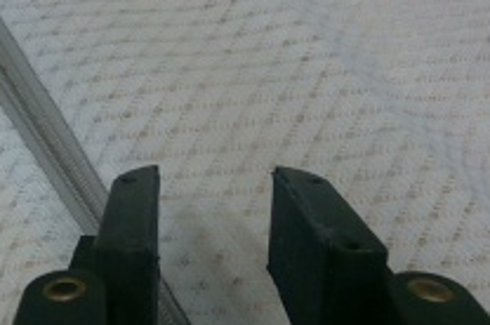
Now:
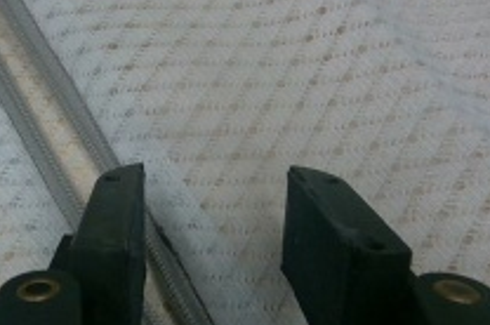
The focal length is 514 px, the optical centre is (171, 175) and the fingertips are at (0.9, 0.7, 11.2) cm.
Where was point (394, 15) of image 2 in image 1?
[352, 46]
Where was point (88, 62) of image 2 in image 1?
[75, 94]
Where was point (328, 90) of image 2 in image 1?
[294, 111]
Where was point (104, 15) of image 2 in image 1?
[89, 51]
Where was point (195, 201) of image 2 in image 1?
[171, 215]
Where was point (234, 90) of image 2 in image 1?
[207, 111]
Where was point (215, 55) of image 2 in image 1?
[189, 80]
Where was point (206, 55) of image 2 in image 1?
[181, 80]
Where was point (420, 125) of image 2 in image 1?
[376, 142]
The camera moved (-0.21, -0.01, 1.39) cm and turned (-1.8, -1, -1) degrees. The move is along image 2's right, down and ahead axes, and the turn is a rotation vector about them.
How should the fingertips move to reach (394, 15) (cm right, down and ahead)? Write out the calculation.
Same point in image 1: (352, 46)
Lens distortion: small
With the camera's turn undone = (352, 46) rotated by (1.8, 1, 1) degrees = (366, 31)
Shift in x = 366 − 394 = -28 px
Pixels from centre = 366 − 171 = 195 px
Depth = (focal length × move right − pixels from centre × move ahead) / shift = (514 × (-0.21) − 195 × 1.39) / (-28) = (-107.94 − 271.05) / (-28) = -378.99 / (-28) = 13.5 cm
Right of the camera = (x − centre x) × depth / focal length = (394 − 171) × 13.5 / 514 = 5.9 cm
Down from the camera = (y − centre y) × depth / focal length = (15 − 175) × 13.5 / 514 = -4.2 cm
From the fingertips = (right, down, depth) − fingertips = (5.9, -4.2, 13.5) − (0.9, 0.7, 11.2) = (5.0, -4.9, 2.3) cm
Would closing now pinch that exact spot? no
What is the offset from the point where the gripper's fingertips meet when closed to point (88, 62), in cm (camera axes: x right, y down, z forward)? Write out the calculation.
Same point in image 1: (75, 94)
Lens distortion: small, but the point shifts too little to triangulate reliably
Depth ≈ 12.7 cm
Right of the camera = (x − centre x) × depth / focal length = (88 − 171) × 12.7 / 514 = -2.1 cm
Down from the camera = (y − centre y) × depth / focal length = (62 − 175) × 12.7 / 514 = -2.8 cm
From the fingertips = (right, down, depth) − fingertips = (-2.1, -2.8, 12.7) − (0.9, 0.7, 11.2) = (-3.0, -3.5, 1.5) cm
Would closing now pinch that exact spot? no
